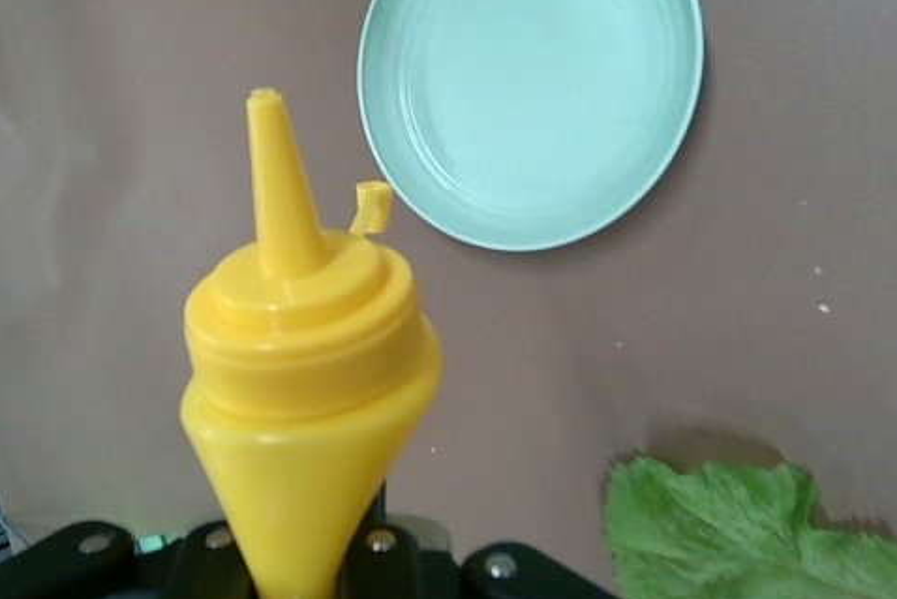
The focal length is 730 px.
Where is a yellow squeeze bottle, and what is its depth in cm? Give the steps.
Pixel: (314, 350)
Endpoints: (190, 354), (415, 422)
Apparent size = √((415 − 190)² + (422 − 354)²) = 235 px
Actual size ≈ 3.6 cm
Depth = focal length × actual size / apparent size = 730 × 3.6 / 235 = 11.2 cm
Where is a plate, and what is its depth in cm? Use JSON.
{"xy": [530, 59], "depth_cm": 40.7}
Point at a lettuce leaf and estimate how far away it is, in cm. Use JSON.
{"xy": [717, 549], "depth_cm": 37.0}
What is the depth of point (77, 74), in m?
0.636
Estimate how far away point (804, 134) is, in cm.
34.2
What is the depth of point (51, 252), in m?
0.678
